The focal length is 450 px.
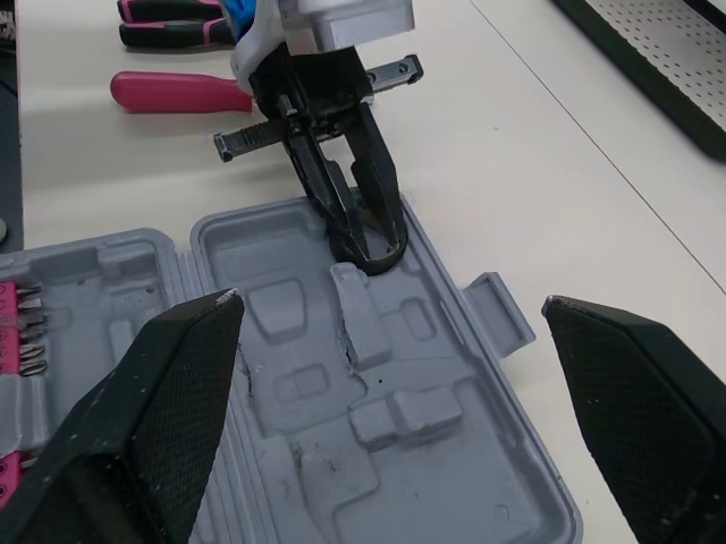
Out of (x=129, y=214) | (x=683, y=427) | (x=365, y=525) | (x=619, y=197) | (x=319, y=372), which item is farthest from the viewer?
(x=619, y=197)

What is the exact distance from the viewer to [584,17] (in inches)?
16.81

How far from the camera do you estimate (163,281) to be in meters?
0.207

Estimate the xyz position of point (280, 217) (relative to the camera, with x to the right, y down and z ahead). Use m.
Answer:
(-0.044, -0.032, 0.239)

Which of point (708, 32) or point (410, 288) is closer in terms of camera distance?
point (410, 288)

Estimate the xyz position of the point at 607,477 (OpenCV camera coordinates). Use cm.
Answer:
(4.5, 3.6, 8.0)

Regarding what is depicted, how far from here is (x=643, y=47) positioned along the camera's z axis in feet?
1.286

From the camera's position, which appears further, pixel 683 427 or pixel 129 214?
pixel 129 214

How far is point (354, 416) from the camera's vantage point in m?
0.196

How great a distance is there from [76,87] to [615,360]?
1.159 ft

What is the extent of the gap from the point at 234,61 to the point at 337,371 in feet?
0.516

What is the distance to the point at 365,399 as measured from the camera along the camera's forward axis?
0.665ft

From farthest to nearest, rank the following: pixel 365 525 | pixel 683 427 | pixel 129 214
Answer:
pixel 129 214
pixel 365 525
pixel 683 427

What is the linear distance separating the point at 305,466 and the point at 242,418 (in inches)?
1.29

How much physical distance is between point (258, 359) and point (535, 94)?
31.8 centimetres

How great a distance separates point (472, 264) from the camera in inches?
10.32

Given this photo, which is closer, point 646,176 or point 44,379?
point 44,379

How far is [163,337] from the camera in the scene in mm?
69

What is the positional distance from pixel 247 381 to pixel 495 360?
114mm

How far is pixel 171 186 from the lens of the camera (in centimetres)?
26.2

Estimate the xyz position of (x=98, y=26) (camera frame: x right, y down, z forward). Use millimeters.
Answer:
(-200, -190, 333)

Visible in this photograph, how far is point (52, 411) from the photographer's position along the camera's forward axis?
178mm

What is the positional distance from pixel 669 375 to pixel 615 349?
1.1cm
